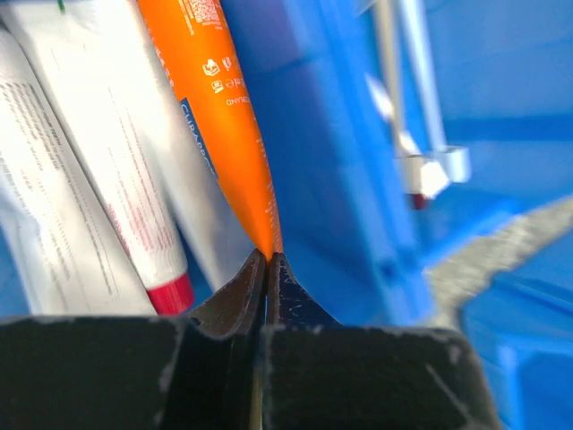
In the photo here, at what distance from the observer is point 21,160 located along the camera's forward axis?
5.43 inches

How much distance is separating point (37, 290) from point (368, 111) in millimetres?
147

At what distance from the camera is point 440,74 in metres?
0.245

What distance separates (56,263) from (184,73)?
0.311ft

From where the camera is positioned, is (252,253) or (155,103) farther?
(155,103)

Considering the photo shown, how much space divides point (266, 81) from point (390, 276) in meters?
0.091

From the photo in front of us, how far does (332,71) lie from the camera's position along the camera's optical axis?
0.108m

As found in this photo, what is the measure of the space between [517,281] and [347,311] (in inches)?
8.86

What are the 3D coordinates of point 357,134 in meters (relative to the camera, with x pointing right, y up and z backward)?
(0.024, 0.027, -0.115)

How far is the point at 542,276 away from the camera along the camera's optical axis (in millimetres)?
319

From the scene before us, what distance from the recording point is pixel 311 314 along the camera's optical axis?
3.21 inches

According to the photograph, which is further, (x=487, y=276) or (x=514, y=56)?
(x=487, y=276)

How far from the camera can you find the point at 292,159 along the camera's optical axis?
153 mm

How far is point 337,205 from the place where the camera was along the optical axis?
13.6 centimetres

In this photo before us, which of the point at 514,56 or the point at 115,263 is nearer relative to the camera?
the point at 115,263

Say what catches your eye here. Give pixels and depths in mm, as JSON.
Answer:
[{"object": "orange toothpaste tube", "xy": [219, 116], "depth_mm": 124}, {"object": "blue bin", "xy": [341, 179], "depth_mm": 123}]

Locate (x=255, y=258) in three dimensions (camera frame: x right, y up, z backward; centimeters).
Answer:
(-1.1, -1.5, -12.9)

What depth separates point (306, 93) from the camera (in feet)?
0.385
